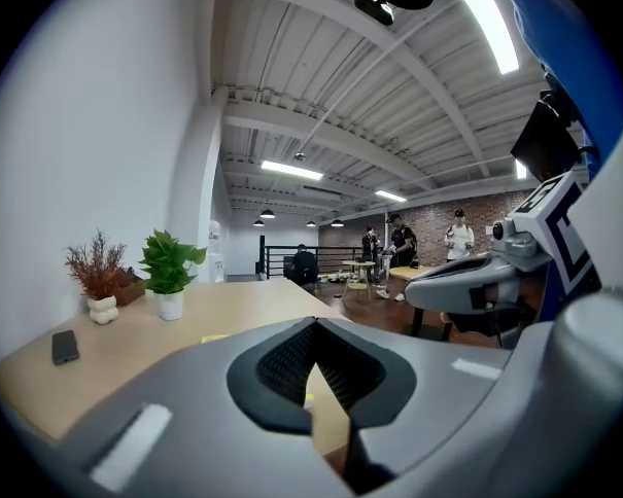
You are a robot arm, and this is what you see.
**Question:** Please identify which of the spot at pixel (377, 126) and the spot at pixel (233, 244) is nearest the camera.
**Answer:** the spot at pixel (377, 126)

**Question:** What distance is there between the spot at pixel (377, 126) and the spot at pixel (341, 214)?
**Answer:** 3.39 m

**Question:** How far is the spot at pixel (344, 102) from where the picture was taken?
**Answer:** 1.61 m

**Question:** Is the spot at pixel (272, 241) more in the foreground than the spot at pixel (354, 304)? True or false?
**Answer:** false

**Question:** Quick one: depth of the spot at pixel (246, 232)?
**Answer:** 5.20 m

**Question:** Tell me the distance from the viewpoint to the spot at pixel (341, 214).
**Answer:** 5.29 m

